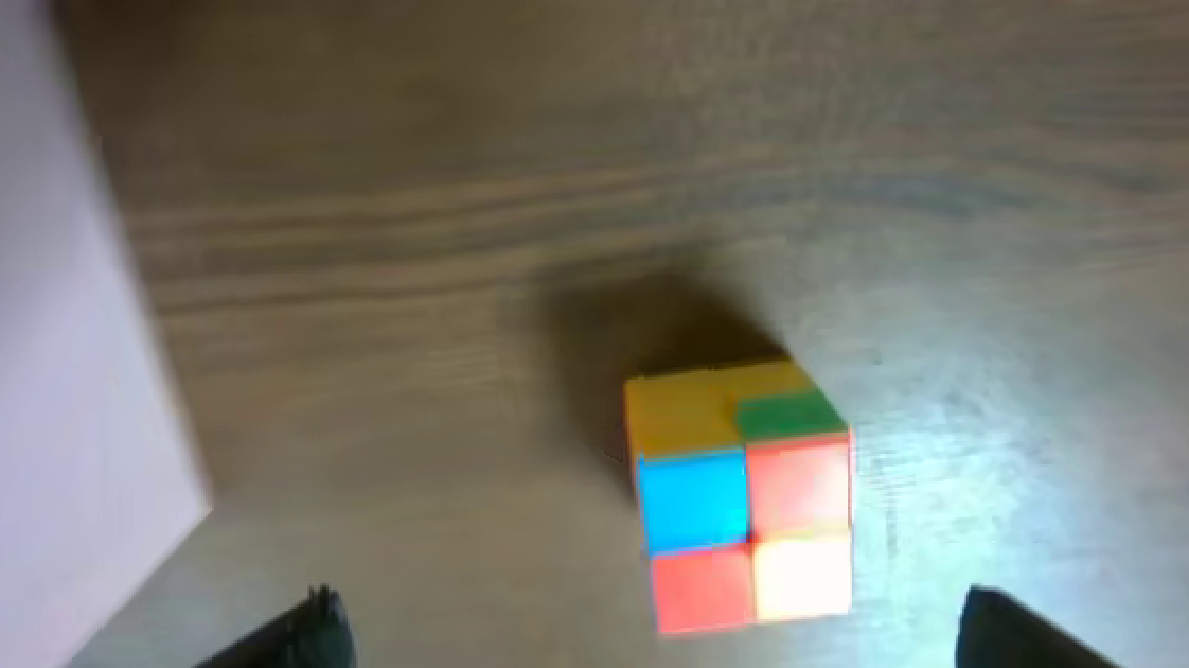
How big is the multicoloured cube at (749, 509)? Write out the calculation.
Physical span ≈ 6.8 cm
Endpoints: (731, 368), (764, 620)
Span in pixels = sqrt((764 - 731)^2 + (620 - 368)^2) = 254 px
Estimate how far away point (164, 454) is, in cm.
18.5
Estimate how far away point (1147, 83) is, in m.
0.181
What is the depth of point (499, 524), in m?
0.218
